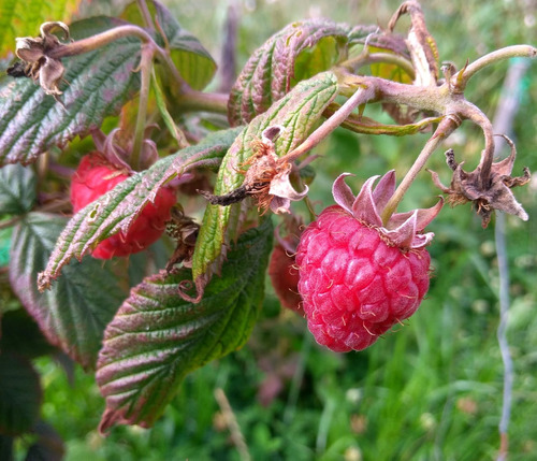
farther target (the ripe red raspberry at <363, 265>, the green leaf at <178, 331>) - The green leaf.
the thin branch at <142, 104> camera distance - 5.6 inches.
the spot at <209, 313>/the red-tinged leaf at <242, 149> closer to camera - The red-tinged leaf at <242, 149>.
the red-tinged leaf at <242, 149> to the green leaf at <178, 331> straight line - 1.5 inches.
depth reading for the spot at <274, 156> - 4.6 inches.
camera range to the spot at <219, 315> - 5.9 inches.
